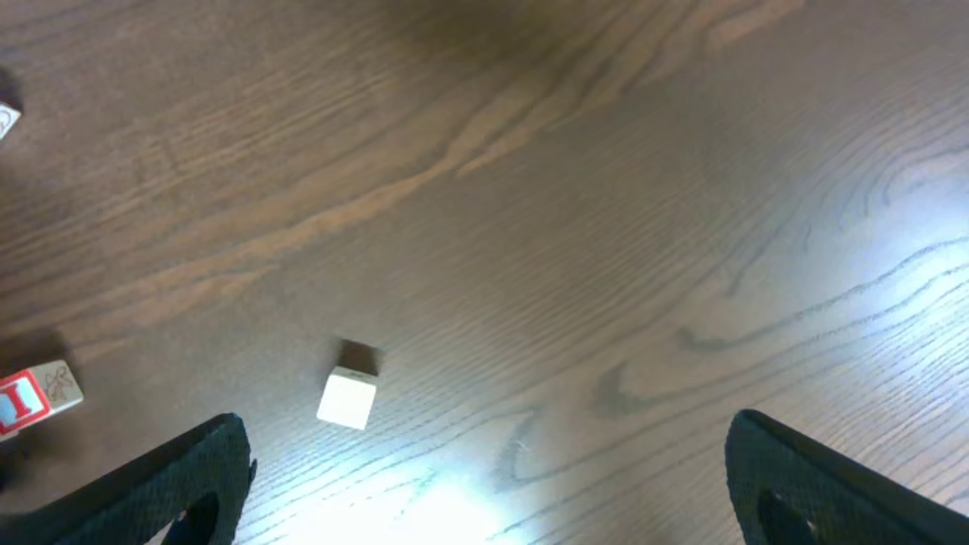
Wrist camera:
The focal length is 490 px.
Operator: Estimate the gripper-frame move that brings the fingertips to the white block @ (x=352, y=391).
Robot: Left by 8.3 cm, down by 13.0 cm, forward by 18.1 cm.
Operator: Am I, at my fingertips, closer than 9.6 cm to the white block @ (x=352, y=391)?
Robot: No.
